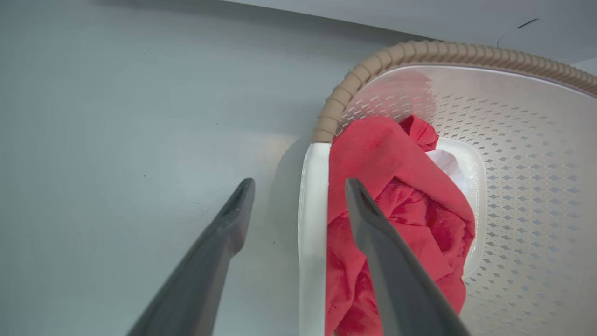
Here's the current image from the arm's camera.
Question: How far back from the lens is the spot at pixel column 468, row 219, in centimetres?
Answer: 15.9 centimetres

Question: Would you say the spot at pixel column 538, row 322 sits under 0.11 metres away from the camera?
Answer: No

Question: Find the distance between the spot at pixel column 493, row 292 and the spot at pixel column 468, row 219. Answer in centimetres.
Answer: 14.7 centimetres

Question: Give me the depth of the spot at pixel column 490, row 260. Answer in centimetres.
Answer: 25.1 centimetres

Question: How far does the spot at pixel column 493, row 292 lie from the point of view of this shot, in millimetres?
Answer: 233 millimetres

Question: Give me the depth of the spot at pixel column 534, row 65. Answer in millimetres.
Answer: 131 millimetres

